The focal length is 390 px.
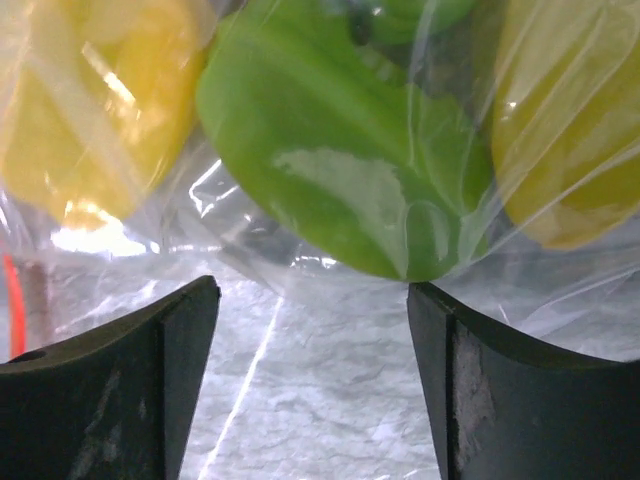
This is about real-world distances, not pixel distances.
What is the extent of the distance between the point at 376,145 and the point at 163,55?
79mm

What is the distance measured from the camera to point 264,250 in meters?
0.162

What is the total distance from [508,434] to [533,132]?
9.9cm

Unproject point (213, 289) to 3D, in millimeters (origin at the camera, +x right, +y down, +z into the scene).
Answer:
(-43, 20, 149)

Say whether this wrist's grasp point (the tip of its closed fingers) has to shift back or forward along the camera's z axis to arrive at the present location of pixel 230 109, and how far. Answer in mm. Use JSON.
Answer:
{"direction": "back", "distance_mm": 18}

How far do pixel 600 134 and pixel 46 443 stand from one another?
0.525 feet

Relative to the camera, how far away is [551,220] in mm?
137

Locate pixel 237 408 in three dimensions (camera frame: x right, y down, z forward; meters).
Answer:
(-0.045, 0.086, 0.196)

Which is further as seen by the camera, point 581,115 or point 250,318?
point 250,318

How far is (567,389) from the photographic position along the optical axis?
51 mm

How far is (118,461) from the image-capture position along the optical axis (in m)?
0.081

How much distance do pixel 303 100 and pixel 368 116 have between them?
0.071 feet

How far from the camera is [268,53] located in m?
0.124

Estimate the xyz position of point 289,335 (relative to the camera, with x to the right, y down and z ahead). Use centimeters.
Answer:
(-1.7, 4.4, 17.5)

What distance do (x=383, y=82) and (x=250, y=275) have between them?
0.093 metres

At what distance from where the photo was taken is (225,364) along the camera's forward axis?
187mm

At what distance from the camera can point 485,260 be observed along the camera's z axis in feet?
0.485

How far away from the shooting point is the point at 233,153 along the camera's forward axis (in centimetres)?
13.6

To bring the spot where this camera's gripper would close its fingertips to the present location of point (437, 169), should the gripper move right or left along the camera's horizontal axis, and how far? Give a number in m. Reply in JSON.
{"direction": "right", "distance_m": 0.040}

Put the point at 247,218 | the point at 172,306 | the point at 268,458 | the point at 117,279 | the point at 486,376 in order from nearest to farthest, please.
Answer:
the point at 486,376 < the point at 172,306 < the point at 247,218 < the point at 117,279 < the point at 268,458

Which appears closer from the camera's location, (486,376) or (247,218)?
(486,376)

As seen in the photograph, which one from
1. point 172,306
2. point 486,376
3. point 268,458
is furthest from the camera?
point 268,458

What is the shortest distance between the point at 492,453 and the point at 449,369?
0.083 feet

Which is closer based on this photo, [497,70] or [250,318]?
[497,70]

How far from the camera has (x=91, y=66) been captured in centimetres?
13.9

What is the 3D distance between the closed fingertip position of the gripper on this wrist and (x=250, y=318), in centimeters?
4.5

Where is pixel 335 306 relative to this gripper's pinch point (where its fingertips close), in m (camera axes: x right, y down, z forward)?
(0.006, 0.012, 0.016)
